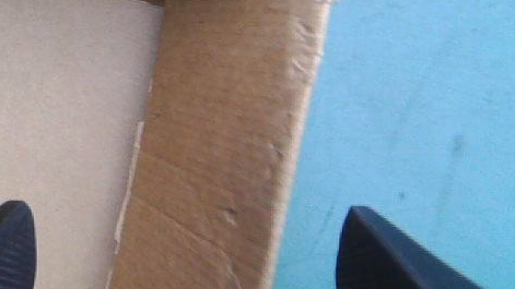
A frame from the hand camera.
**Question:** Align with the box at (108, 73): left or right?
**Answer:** Left

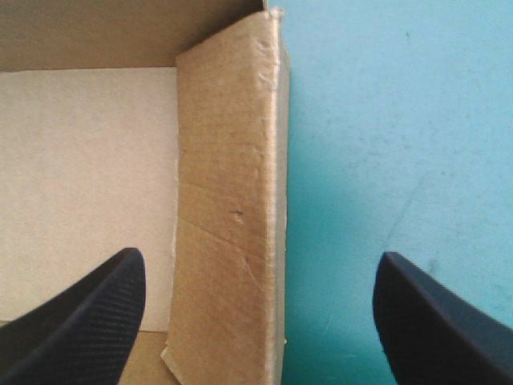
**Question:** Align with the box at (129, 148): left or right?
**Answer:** Left

